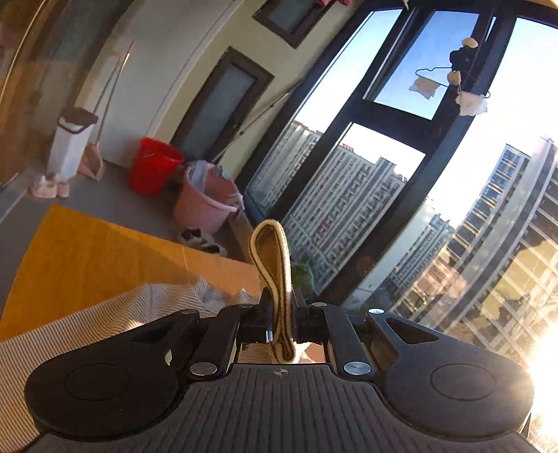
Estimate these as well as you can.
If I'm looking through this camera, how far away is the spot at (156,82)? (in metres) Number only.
1.46
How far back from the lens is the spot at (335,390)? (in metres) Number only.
0.05
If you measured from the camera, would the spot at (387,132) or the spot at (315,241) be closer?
spot at (387,132)
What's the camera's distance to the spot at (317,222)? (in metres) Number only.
1.40
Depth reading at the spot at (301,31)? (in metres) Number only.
1.63
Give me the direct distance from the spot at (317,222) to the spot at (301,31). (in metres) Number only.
1.56
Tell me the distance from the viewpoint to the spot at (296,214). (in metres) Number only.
1.55
